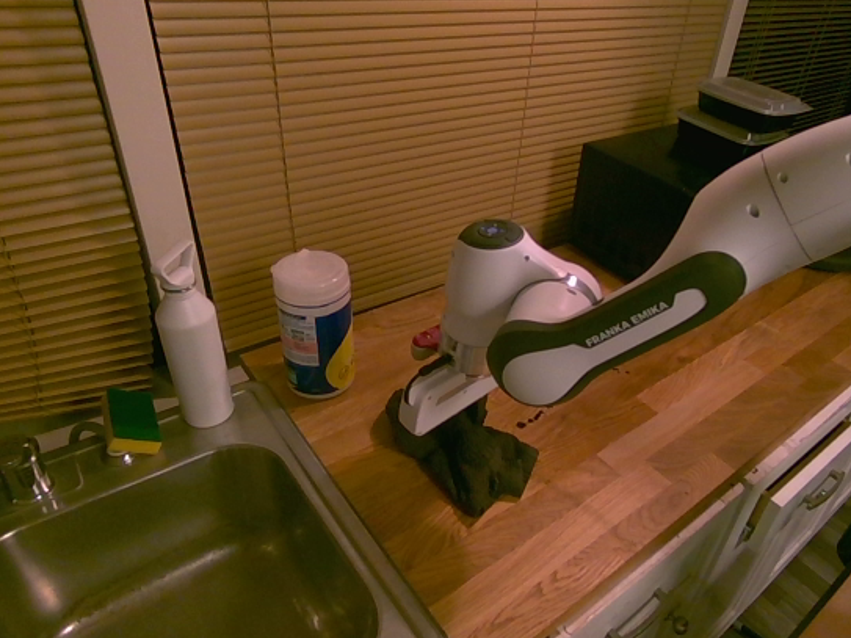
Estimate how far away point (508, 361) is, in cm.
60.5
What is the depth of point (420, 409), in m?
0.73
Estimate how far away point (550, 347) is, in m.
0.59
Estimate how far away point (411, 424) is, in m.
0.75
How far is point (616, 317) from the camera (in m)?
0.56
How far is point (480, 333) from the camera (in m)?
0.71
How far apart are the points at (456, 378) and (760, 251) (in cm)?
36.9
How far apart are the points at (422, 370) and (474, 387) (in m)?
0.10
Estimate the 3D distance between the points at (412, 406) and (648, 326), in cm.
30.8
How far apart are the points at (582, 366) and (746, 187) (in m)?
0.21
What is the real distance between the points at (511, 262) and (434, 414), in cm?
22.2
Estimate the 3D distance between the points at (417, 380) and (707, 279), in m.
0.34
